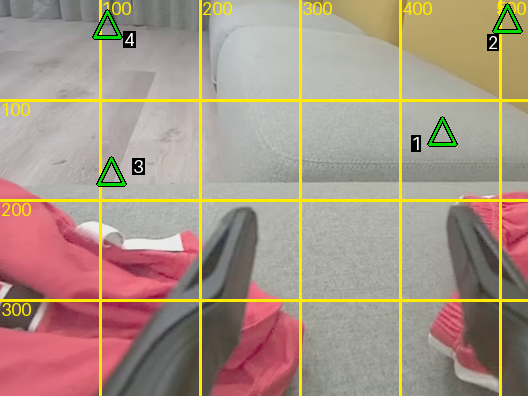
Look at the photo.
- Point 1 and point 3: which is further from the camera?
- Point 3
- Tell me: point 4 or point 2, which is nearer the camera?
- Point 2
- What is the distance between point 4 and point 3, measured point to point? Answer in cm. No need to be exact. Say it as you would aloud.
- Two hundred forty-six centimetres
